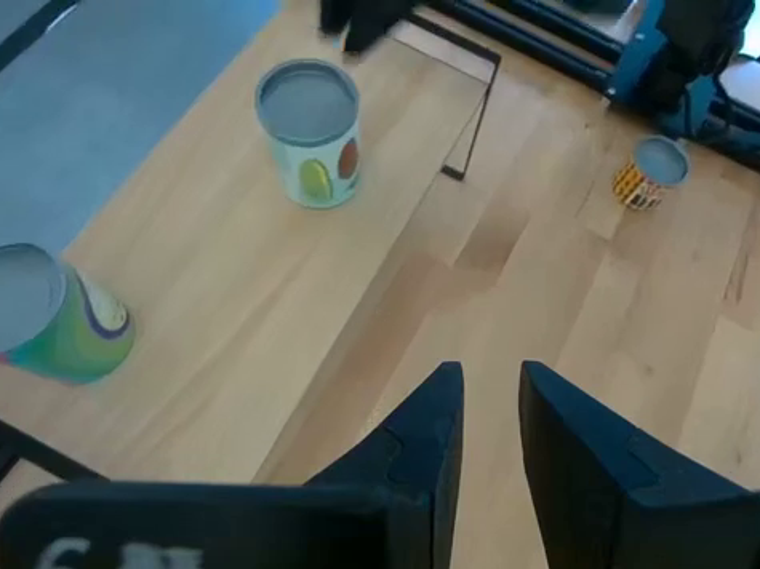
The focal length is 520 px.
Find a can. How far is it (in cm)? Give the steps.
Pixel: (21, 312)
Edge pixels: (16, 367), (52, 256)
Size in pixels = √((52 - 16)² + (367 - 256)²) = 117 px
Physical size ≈ 5.9 cm
Distance from the camera = focal length · physical size / size in pixels = 520 · 5.9 / 117 = 26.2 cm
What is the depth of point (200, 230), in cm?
37.0
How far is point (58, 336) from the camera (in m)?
0.27
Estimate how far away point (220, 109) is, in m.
0.41
